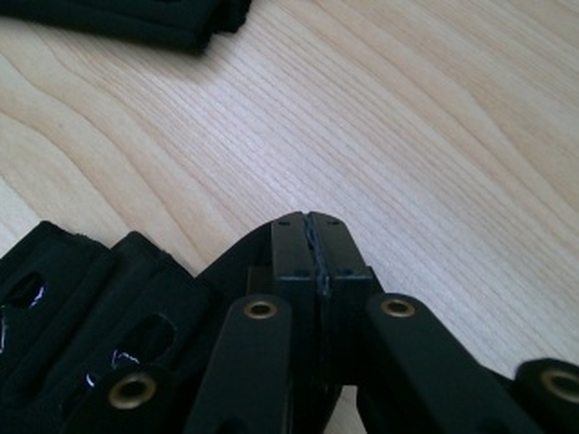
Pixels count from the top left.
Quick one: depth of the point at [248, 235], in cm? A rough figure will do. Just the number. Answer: 10
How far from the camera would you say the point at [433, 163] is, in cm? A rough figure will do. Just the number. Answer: 13
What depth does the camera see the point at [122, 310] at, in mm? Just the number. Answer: 90
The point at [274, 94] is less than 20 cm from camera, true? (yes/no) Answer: yes
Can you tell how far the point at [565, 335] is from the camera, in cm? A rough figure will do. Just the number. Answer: 12
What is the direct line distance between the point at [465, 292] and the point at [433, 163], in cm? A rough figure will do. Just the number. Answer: 4
